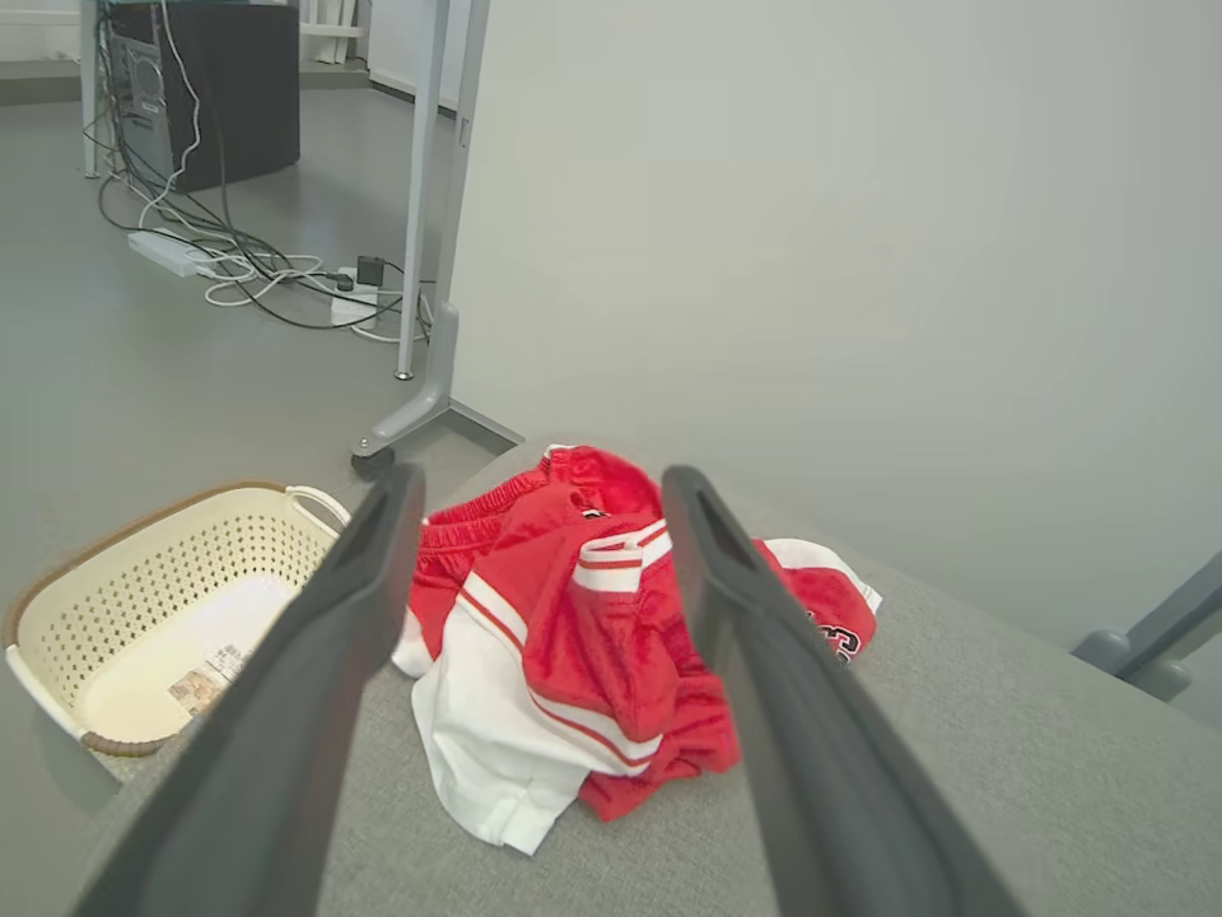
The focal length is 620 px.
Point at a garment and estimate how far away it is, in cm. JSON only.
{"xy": [569, 696], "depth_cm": 27.6}
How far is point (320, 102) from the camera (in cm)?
297.4
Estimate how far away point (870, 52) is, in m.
0.582
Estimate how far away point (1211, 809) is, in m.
0.366
